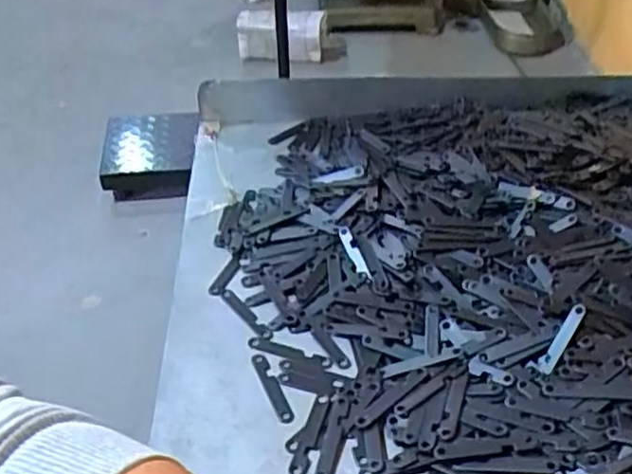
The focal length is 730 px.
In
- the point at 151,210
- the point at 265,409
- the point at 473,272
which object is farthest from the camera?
the point at 151,210

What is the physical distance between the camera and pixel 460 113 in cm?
62.4

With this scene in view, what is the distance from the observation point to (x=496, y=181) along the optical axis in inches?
20.02

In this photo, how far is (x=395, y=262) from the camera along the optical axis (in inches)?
18.30

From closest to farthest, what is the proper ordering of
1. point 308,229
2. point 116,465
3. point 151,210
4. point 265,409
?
point 116,465 < point 265,409 < point 308,229 < point 151,210

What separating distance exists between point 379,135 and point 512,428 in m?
0.307

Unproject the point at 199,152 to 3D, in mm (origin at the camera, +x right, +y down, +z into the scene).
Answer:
(-94, -68, 598)

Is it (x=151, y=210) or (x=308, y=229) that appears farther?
(x=151, y=210)

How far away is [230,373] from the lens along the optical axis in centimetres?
41.9

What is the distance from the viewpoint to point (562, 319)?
408 millimetres

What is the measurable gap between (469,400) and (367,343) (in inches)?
2.83

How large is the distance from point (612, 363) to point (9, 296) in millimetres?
1582

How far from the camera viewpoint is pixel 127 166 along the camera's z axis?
2074 mm

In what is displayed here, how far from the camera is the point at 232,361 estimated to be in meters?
0.424

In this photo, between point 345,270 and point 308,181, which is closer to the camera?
point 345,270

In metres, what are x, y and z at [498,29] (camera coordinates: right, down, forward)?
(0.644, -0.728, 2.556)

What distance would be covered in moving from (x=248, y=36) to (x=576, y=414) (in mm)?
2214

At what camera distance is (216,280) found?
0.480 m

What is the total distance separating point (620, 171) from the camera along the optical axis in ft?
1.648

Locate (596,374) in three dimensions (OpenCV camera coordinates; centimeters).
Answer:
(15.1, 7.4, 38.1)

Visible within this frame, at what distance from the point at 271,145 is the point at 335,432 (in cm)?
29.2

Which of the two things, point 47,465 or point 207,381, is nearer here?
point 47,465

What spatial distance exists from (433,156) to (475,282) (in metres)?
0.146
